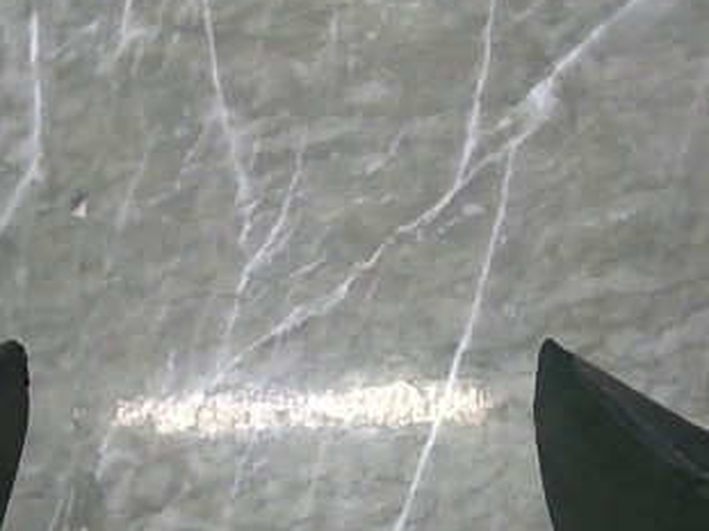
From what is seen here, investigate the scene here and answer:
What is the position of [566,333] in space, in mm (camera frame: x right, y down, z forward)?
(83, 27, 358)

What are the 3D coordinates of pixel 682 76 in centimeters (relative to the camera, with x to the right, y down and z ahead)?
(13.2, -7.6, 36.5)

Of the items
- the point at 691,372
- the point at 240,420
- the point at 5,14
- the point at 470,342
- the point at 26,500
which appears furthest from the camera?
the point at 5,14

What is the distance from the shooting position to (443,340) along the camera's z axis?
1.227 ft

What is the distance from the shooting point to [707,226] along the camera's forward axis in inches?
13.75

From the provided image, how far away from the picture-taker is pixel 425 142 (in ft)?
1.30

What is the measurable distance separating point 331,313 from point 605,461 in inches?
11.14

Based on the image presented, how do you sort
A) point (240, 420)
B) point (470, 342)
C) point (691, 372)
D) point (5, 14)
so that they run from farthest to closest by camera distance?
point (5, 14), point (240, 420), point (470, 342), point (691, 372)

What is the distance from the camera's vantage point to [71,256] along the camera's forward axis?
44.8 centimetres

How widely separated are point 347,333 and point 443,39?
0.455 ft

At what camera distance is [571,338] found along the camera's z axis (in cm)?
35.7

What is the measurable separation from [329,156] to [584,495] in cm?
30.3

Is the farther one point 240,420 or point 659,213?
point 240,420

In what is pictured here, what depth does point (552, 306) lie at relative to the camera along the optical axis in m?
0.36

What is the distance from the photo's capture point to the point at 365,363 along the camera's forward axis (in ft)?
1.26

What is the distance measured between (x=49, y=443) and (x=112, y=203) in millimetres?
122

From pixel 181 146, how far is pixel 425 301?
0.15 meters

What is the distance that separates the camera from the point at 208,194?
42.8 centimetres

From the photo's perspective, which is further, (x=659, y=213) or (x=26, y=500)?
(x=26, y=500)

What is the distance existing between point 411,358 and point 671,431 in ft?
0.89

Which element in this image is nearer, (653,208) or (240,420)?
(653,208)

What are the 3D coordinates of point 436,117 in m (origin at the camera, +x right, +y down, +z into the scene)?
(0.036, -0.065, 0.398)

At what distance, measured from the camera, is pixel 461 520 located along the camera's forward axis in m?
0.35
